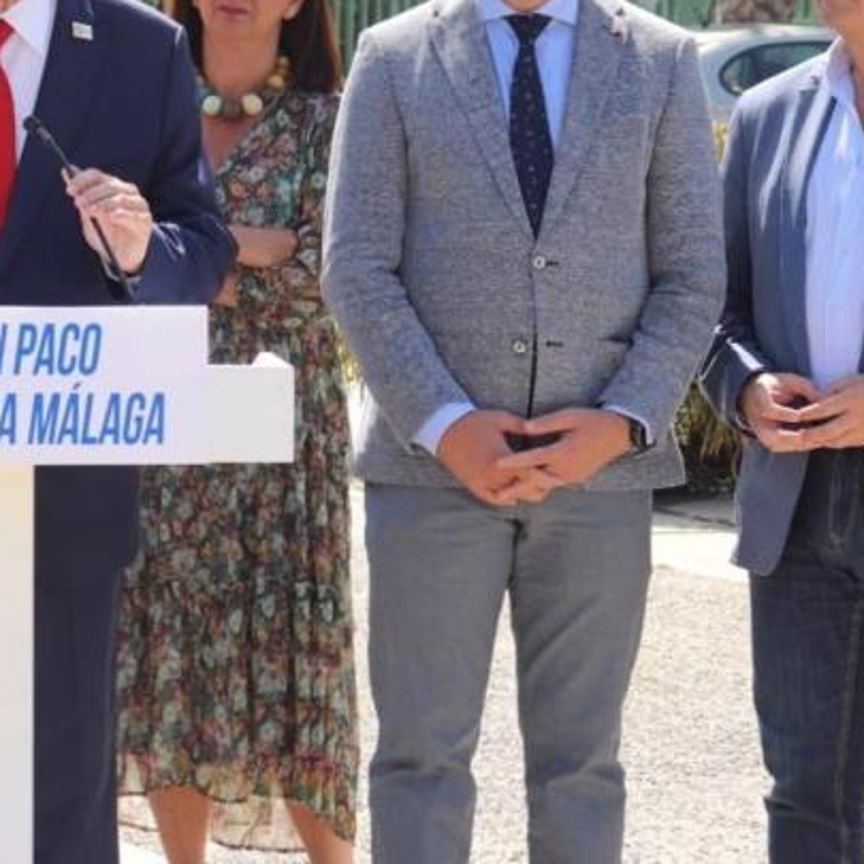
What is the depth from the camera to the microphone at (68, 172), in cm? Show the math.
Opposite edges: (35, 116), (133, 300)
Actual span across the view ≈ 30.2 cm
Apparent span = √((133 - 35)² + (300 - 116)²) = 208 px
Focal length ≈ 2890 px
Distance = focal length · actual span / apparent span = 2890 · 30.2 / 208 = 419.6 cm
